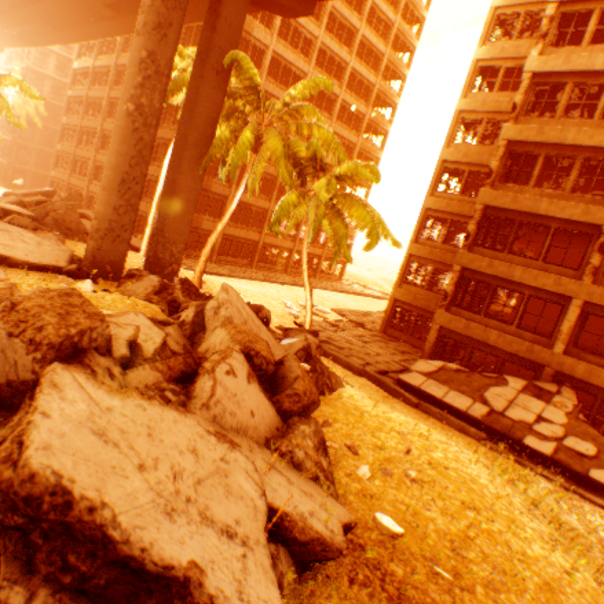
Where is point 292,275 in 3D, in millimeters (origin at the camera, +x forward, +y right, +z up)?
(44502, -1190, 2685)

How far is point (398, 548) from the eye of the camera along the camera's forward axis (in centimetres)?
730

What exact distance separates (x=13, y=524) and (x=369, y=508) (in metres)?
6.01

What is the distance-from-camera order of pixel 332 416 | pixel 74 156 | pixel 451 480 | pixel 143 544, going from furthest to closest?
pixel 74 156 → pixel 332 416 → pixel 451 480 → pixel 143 544

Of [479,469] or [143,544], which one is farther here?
[479,469]

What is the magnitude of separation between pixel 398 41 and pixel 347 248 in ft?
127

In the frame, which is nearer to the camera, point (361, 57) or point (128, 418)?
point (128, 418)

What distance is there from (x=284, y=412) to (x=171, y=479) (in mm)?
4807

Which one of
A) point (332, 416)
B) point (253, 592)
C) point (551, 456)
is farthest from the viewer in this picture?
point (551, 456)

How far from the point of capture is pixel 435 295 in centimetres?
2799

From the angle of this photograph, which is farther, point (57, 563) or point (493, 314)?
point (493, 314)

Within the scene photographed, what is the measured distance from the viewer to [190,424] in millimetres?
5362

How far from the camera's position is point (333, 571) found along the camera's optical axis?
236 inches

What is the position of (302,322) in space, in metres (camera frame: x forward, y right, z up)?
(25.26, -0.13, -1.14)

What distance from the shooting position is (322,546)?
560 centimetres

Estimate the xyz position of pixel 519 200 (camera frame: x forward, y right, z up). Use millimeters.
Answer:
(20591, 9424, 4535)

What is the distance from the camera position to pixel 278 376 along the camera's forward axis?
32.9 ft

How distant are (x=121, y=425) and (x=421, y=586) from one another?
5.15 metres

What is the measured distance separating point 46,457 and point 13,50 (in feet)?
241

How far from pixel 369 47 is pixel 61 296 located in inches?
1779

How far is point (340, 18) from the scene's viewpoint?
38639mm

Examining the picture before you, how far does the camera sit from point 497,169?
21287mm

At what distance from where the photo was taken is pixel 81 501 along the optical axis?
3.46m
